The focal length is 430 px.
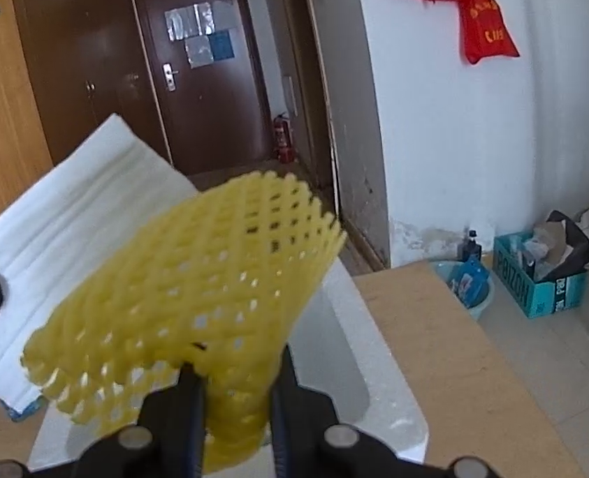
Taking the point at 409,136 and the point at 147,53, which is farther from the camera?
the point at 147,53

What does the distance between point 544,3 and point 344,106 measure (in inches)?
42.44

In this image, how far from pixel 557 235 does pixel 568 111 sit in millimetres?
562

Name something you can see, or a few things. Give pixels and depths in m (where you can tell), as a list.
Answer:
- box [382,399]: 0.168 m
- yellow foam net sleeve [193,287]

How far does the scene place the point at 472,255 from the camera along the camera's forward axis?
166.5 centimetres

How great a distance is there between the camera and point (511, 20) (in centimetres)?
138.6

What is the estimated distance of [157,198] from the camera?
17.0 centimetres

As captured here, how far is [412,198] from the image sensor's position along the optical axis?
1636 mm

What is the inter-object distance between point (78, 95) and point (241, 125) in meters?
2.207

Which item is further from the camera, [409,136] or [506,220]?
[506,220]

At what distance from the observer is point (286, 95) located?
12.110 feet

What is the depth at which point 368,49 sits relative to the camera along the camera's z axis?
139.6 centimetres

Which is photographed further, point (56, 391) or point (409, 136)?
point (409, 136)

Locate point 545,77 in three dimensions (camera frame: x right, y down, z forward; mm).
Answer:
(1087, -673, 1500)

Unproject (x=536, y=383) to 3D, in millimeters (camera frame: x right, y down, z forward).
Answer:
(813, 463, 1193)

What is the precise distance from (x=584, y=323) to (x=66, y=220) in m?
1.784

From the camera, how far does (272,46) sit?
12.051 feet

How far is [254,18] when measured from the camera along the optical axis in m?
3.542
